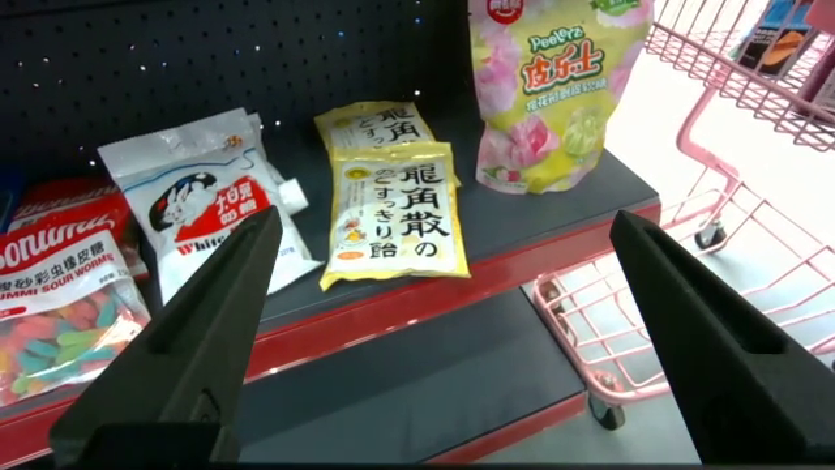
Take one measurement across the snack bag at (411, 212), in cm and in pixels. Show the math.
Actual size ≈ 12.0 cm
Opposite edges: (332, 220), (455, 208)
Size in the image = sqrt((455 - 332)^2 + (220 - 208)^2) = 124 px
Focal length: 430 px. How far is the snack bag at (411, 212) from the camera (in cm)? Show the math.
Depth = focal length * actual size / size in the image = 430 * 12.0 / 124 = 41.6 cm
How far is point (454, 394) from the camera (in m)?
0.73
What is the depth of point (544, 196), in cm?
47.3
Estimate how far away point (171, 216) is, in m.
0.38
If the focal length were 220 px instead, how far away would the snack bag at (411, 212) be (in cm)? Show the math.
Depth = focal length * actual size / size in the image = 220 * 12.0 / 124 = 21.3 cm
